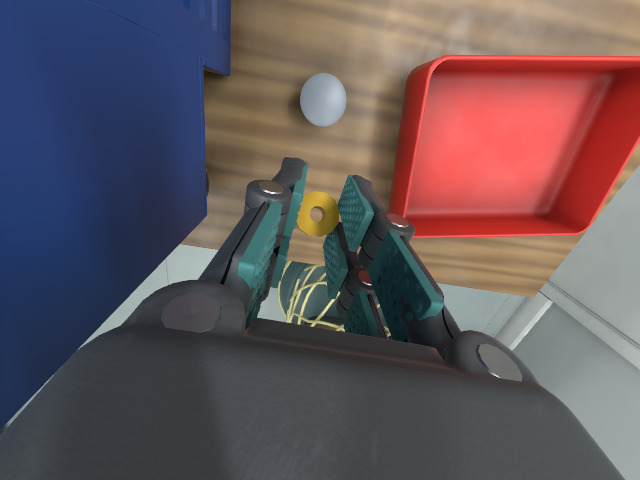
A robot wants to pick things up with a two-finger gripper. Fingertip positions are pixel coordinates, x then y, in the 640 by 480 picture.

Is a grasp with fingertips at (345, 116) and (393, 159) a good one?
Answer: No

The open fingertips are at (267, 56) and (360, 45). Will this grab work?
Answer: No

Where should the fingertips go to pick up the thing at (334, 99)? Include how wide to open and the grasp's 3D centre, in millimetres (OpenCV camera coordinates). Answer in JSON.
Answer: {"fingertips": [[293, 77], [349, 125]], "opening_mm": 56, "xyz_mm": [2, -110, 194]}

